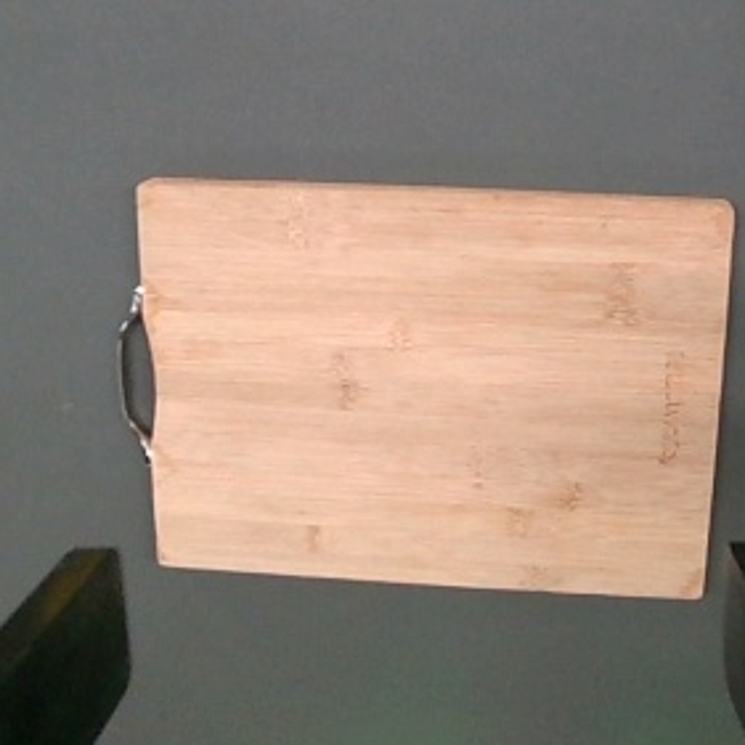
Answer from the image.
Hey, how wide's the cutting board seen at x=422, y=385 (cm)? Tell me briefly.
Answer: About 32.5 centimeters, judging by the image.
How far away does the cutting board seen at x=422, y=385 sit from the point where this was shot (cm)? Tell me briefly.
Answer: Depth: 59.0 centimeters.
